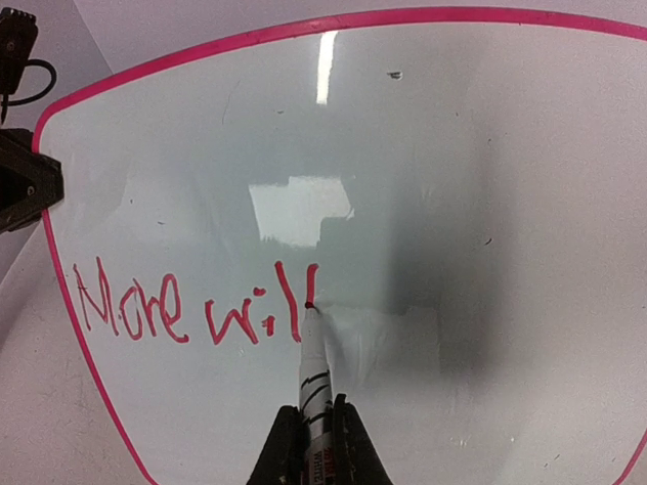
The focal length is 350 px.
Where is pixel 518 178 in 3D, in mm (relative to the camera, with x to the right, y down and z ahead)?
(71, -23, 113)

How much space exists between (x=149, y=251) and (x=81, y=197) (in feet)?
0.16

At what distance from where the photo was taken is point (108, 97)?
130 millimetres

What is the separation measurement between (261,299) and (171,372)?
7.4 cm

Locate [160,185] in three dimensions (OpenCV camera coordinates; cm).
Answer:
(-6.9, -2.4, 13.7)

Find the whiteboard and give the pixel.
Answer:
[456, 150]

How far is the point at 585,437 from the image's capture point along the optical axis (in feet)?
0.45

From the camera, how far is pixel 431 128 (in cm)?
11.5

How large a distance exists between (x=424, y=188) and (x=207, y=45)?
3.91 inches

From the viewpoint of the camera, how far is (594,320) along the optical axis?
121mm

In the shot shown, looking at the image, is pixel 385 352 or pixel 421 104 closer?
pixel 421 104

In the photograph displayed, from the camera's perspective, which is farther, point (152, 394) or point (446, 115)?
point (152, 394)

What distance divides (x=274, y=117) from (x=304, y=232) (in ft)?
0.15

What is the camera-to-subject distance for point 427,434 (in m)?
0.15

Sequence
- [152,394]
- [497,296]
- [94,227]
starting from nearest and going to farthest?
[497,296] < [94,227] < [152,394]

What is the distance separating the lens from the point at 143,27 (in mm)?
534

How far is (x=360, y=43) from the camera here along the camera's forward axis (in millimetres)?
110

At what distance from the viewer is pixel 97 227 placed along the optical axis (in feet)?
0.49
